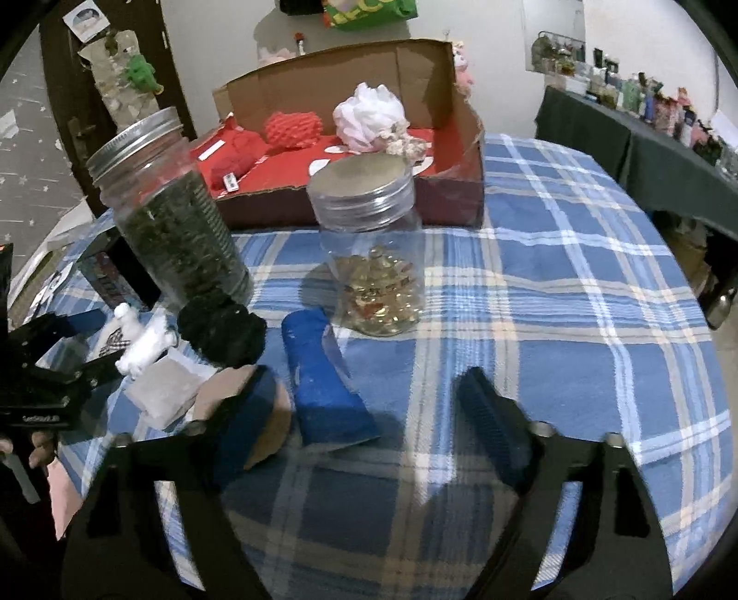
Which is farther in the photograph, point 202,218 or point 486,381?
point 202,218

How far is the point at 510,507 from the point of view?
0.075 metres

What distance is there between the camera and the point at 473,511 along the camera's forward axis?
0.079 m

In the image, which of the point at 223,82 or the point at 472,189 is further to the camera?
the point at 223,82

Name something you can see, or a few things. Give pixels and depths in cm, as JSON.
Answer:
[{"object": "blue soft roll", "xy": [322, 374], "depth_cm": 11.6}]

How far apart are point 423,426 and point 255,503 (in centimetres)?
8.0

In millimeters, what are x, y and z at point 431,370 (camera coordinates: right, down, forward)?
(29, 34, 124)

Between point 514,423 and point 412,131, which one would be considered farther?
point 412,131

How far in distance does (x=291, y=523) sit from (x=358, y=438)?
4.8 cm

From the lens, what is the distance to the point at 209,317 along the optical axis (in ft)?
0.424

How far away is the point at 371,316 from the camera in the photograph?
0.437ft

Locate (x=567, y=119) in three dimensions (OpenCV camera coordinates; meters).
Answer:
(0.698, -0.607, 0.664)

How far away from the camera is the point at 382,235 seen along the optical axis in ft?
0.329

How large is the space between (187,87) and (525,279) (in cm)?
185.5

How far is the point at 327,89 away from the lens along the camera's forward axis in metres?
0.336

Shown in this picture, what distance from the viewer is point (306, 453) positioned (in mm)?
105

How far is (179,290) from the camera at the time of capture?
0.135 metres

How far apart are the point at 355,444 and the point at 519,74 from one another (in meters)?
1.356
